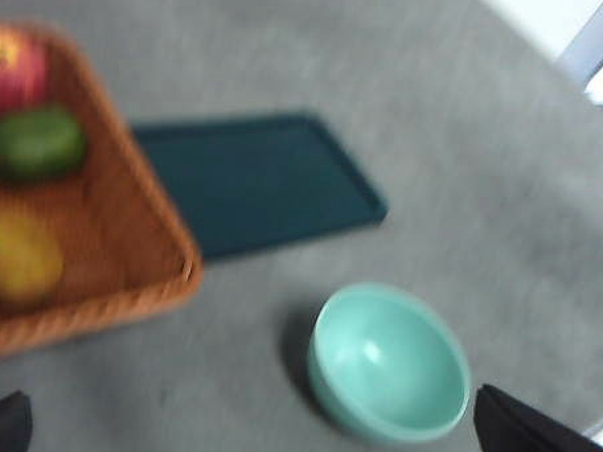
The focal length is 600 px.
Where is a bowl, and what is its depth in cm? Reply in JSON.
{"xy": [388, 372], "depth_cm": 47.3}
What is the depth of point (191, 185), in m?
0.535
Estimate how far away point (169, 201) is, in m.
0.516
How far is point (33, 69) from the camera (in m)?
0.450
